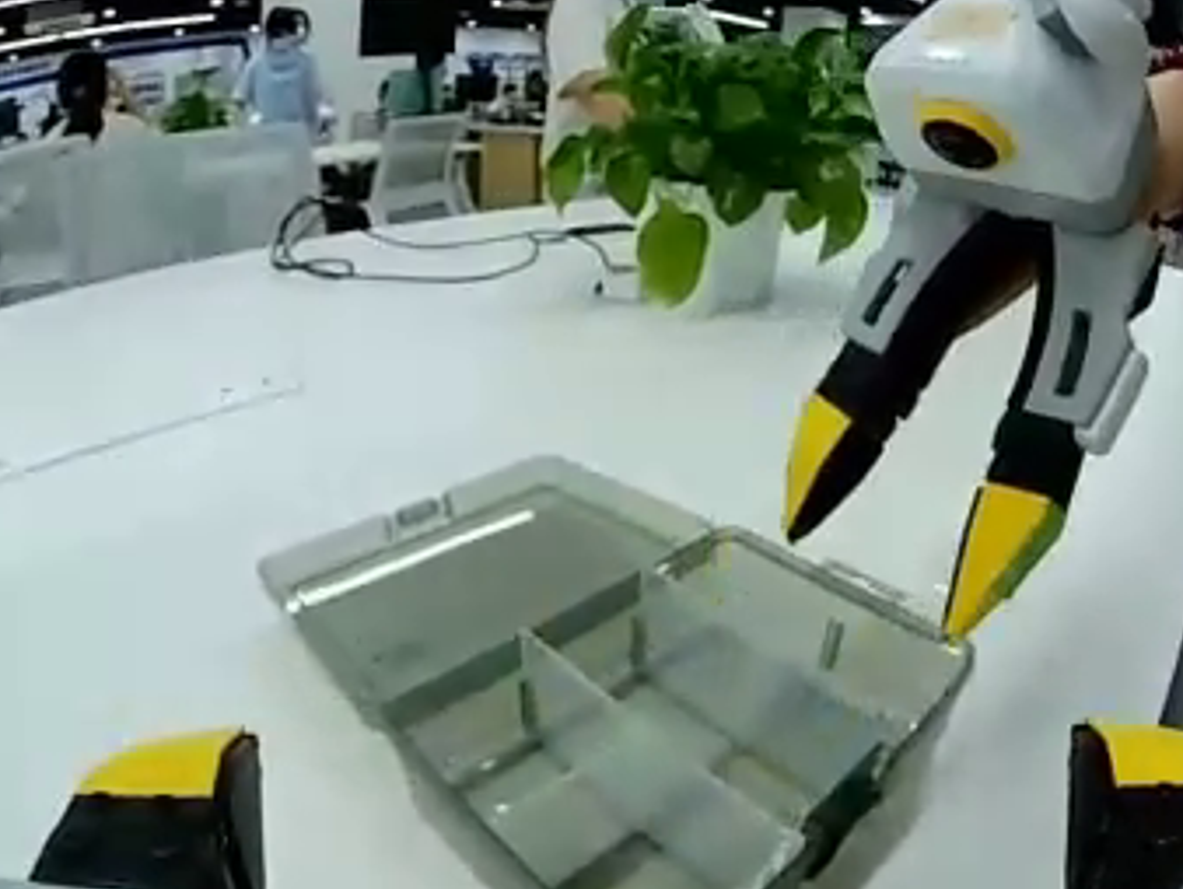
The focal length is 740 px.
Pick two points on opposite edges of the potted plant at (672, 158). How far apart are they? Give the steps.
True span: about 29.8 cm
Opposite edges: (560, 145), (863, 182)
Span in the image = sqrt((863 - 560)^2 + (182 - 145)^2) = 305 px
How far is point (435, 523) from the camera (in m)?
0.324
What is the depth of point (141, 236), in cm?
87.9
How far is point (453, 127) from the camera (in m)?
2.897
